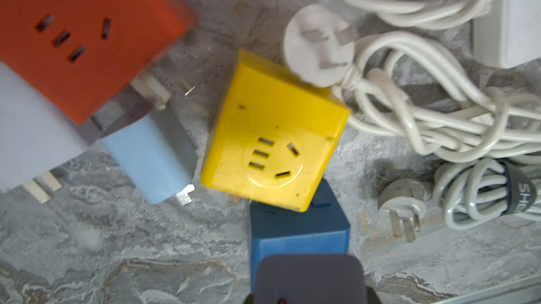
The small grey plug at (402, 197) is roughly 1.4 inches across.
The 3D distance between the small grey plug at (402, 197) and the small white plug at (318, 44) comes to 5.1 inches.
